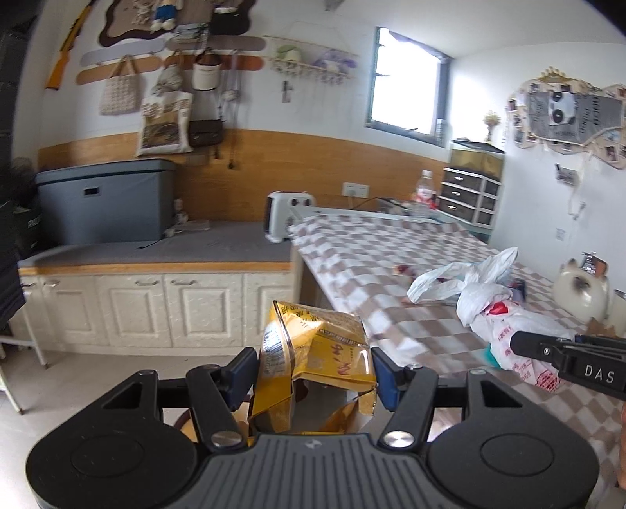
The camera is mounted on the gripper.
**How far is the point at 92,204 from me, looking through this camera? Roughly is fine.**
3 ft

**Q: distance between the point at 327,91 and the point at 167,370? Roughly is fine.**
6 ft

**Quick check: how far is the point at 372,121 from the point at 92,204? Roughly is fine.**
5 ft

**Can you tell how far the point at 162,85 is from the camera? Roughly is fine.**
4 ft

